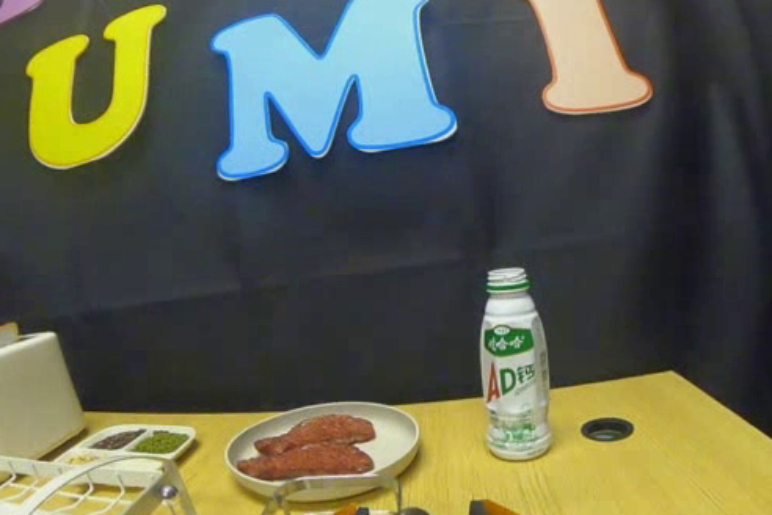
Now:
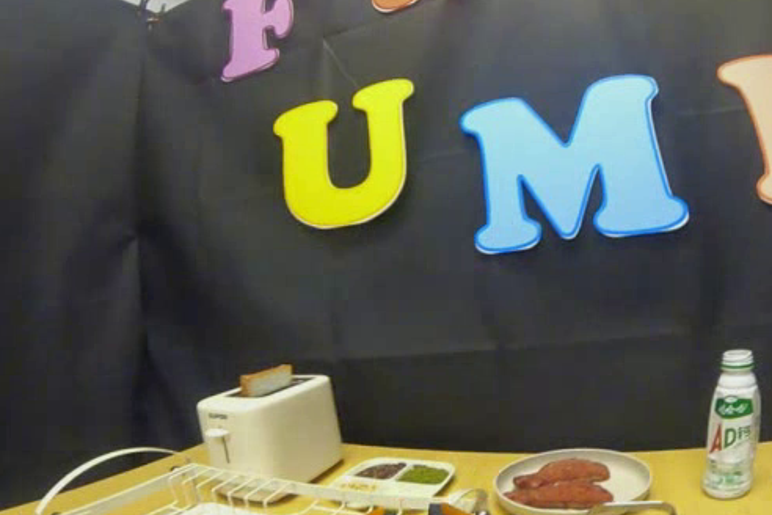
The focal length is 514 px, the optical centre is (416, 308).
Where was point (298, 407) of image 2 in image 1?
[13, 369]
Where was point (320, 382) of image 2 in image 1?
[44, 339]
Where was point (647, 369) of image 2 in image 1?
[419, 306]
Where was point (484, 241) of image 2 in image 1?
[226, 166]
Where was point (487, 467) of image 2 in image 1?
[230, 430]
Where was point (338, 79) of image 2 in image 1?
[96, 12]
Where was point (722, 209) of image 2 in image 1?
[500, 121]
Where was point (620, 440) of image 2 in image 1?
[394, 391]
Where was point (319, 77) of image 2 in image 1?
[79, 13]
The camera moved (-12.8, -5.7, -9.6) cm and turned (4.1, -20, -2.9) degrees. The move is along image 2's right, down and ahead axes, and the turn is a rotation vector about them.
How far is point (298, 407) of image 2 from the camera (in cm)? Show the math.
In image 1: (13, 369)
Lens distortion: too large to triangulate
Estimated depth ≈ 70.4 cm
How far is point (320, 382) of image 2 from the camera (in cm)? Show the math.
In image 1: (44, 339)
Lens distortion: too large to triangulate
Estimated depth ≈ 77.3 cm
